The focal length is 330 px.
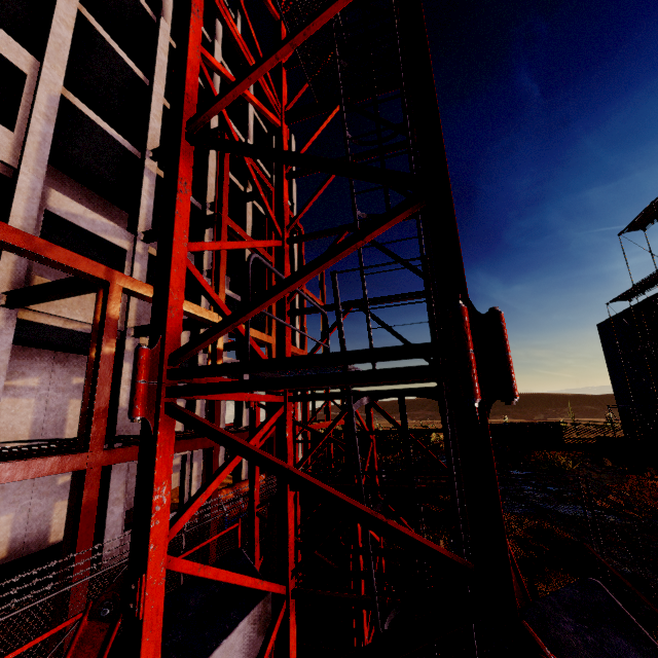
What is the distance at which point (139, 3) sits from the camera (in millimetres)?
15461

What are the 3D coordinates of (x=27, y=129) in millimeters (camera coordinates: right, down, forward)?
(-9086, -6021, 9906)

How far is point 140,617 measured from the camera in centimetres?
222

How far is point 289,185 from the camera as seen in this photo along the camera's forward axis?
104 feet

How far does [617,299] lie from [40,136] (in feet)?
115

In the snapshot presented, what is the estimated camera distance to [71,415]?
14.0 m

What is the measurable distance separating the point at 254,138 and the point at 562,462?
114 feet

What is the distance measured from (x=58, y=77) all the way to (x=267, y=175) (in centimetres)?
1700

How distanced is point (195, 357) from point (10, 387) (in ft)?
21.5

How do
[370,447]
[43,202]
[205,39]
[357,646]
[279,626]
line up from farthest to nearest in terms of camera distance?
[205,39] > [43,202] > [370,447] > [357,646] > [279,626]

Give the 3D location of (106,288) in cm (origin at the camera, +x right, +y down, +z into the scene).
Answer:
(-523, -95, 773)

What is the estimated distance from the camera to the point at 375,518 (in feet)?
6.45

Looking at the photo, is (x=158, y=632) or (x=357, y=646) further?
(x=357, y=646)

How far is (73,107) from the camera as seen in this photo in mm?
11797

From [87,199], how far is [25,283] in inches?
337

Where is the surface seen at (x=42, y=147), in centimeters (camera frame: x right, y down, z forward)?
(-887, -562, 1019)

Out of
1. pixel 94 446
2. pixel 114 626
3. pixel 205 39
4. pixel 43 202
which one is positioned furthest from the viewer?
pixel 205 39

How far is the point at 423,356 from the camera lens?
2086 millimetres

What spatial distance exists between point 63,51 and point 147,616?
16440 millimetres

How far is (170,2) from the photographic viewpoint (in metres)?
17.0

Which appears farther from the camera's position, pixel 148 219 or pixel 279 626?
pixel 148 219

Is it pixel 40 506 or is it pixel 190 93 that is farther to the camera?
pixel 40 506

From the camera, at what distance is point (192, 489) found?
14.5 meters
